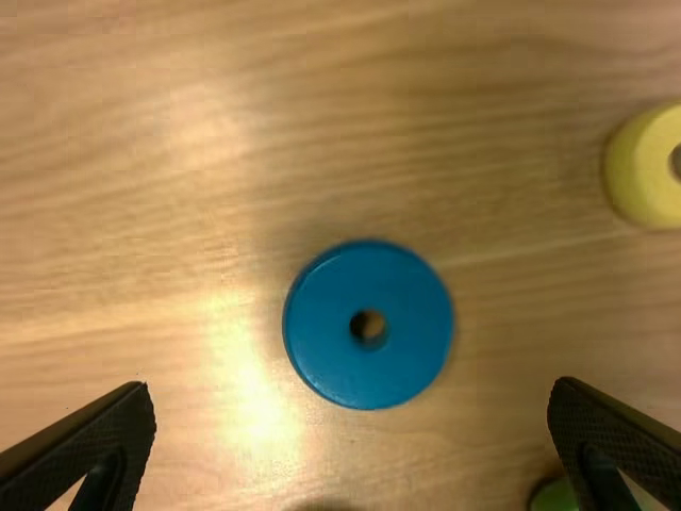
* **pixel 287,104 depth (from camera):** 17.3 centimeters
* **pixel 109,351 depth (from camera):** 17.9 centimeters
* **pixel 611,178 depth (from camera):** 16.5 centimeters
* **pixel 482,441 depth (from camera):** 17.8 centimeters
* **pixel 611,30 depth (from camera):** 17.0 centimeters
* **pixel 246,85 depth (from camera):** 17.3 centimeters
